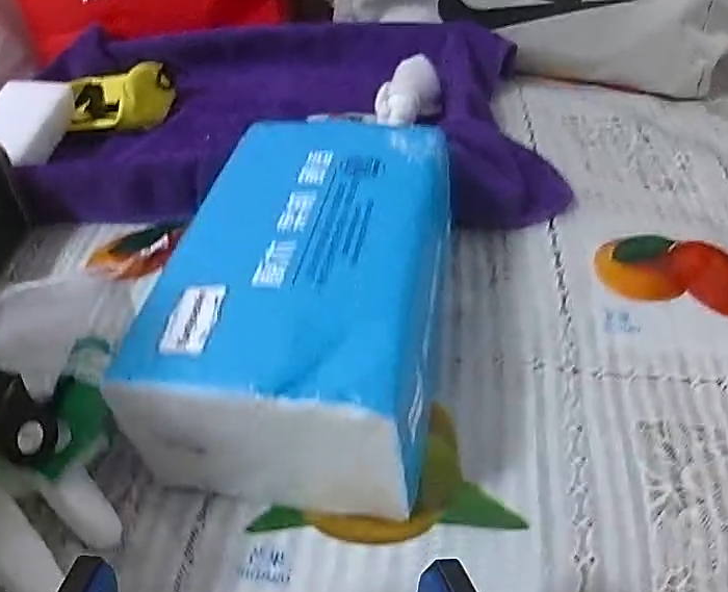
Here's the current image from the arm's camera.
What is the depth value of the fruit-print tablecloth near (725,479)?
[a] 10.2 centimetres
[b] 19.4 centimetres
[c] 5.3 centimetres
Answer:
b
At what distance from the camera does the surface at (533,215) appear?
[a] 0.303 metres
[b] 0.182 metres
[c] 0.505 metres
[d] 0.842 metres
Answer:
a
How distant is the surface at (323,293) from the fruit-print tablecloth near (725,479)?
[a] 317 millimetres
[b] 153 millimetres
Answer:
b
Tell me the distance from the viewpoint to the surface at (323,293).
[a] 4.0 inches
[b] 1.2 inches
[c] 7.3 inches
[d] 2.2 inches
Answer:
c
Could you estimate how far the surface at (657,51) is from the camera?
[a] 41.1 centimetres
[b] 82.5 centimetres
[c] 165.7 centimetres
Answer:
a
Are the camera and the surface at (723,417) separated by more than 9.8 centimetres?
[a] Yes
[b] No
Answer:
a
